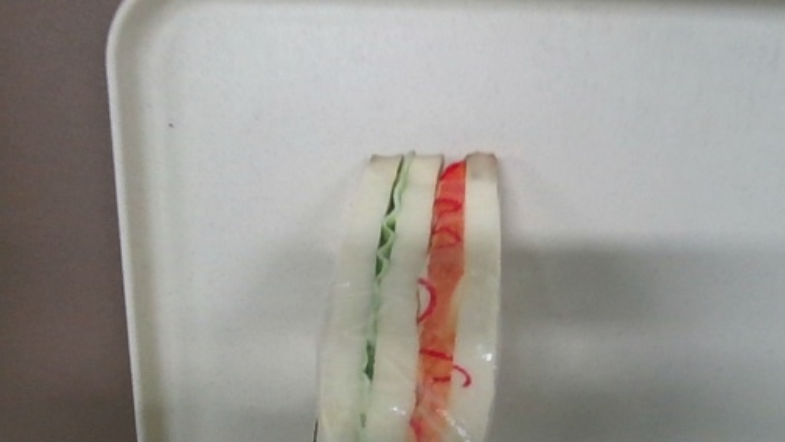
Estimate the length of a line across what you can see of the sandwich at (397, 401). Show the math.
True size ≈ 4.6 cm
Edge pixels: (319, 396), (492, 409)
Size in the image = √((492 - 319)² + (409 - 396)²) = 173 px
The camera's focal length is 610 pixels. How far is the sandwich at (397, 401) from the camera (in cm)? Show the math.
Depth = focal length × true size / size in the image = 610 × 4.6 / 173 = 16.2 cm
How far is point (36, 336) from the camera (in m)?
0.24
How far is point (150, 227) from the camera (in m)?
0.23
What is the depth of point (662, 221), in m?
0.23
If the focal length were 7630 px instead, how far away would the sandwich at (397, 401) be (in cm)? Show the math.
Depth = focal length × true size / size in the image = 7630 × 4.6 / 173 = 202.9 cm
